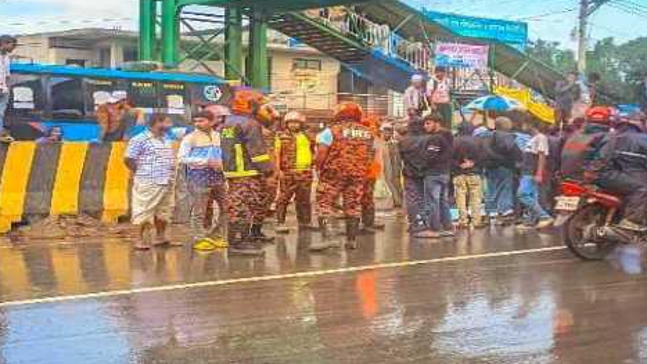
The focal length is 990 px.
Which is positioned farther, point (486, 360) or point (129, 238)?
point (129, 238)

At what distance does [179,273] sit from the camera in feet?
30.9

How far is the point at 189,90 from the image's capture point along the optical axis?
28.8 meters

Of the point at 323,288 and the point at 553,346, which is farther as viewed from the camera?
the point at 323,288

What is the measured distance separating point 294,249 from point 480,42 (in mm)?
25126

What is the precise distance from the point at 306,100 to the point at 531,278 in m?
25.0

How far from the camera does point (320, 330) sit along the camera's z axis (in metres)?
6.77

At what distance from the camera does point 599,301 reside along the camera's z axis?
319 inches

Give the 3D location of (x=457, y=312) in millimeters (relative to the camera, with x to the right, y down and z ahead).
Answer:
(1020, 987, 7553)

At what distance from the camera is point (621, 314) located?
7.51m

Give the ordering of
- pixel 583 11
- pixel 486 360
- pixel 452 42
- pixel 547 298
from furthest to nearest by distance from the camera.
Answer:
1. pixel 583 11
2. pixel 452 42
3. pixel 547 298
4. pixel 486 360

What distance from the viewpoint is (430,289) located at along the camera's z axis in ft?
28.1

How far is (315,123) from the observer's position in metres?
22.7

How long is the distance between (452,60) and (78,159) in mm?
20172

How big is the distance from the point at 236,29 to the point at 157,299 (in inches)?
1017

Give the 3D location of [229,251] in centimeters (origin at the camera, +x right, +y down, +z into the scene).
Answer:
(-106, 78, 1123)

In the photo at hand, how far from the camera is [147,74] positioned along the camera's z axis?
90.0ft

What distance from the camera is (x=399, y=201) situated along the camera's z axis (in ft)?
58.5

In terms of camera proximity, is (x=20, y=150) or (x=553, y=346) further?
(x=20, y=150)

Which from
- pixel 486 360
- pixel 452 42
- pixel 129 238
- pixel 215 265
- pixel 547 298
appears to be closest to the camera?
pixel 486 360

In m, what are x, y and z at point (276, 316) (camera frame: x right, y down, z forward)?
(-0.34, 0.98, 7.23)

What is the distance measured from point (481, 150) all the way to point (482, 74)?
19.3 m

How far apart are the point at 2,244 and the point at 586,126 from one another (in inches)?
305
